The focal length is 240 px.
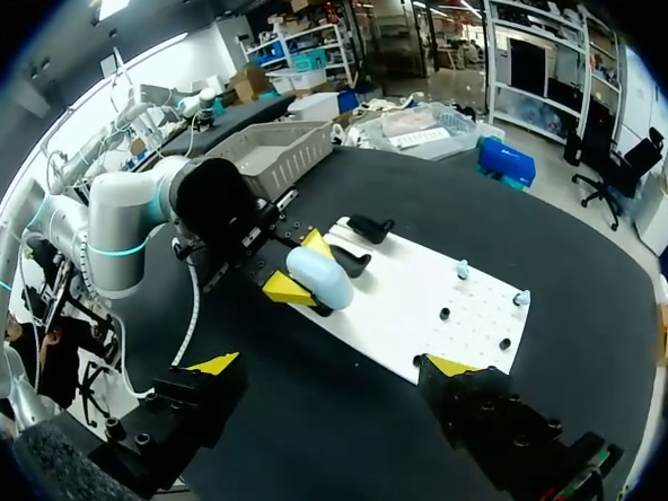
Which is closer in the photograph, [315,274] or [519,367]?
[315,274]

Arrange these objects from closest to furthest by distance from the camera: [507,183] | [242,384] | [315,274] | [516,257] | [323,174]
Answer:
[242,384] < [315,274] < [516,257] < [323,174] < [507,183]

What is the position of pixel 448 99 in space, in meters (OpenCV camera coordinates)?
(1.694, -2.300, 2.748)

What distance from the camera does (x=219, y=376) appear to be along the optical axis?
7.1 cm

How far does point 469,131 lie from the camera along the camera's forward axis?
646 millimetres

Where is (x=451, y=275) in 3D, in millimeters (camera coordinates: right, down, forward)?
(144, 29, 265)

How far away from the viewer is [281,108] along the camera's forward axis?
1.303 meters

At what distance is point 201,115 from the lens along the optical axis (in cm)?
112.5

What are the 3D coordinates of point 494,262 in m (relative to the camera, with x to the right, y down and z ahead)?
(0.218, 0.012, 0.270)

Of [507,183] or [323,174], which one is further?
[507,183]

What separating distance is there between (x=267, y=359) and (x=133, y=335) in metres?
0.338

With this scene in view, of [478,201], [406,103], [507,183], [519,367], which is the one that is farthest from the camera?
[406,103]

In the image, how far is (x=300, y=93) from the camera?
232.5cm

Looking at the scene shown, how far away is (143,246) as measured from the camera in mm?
261

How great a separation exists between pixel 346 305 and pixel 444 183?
34.1 centimetres

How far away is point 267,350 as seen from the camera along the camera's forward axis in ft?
0.872

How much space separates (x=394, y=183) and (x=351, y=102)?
318.1cm

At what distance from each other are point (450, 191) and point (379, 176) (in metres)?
0.139

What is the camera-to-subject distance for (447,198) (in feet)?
1.204

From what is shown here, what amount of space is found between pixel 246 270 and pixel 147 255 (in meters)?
0.522

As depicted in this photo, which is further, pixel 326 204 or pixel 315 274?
pixel 326 204

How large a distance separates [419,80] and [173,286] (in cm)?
517.9

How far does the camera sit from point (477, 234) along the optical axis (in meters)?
0.306
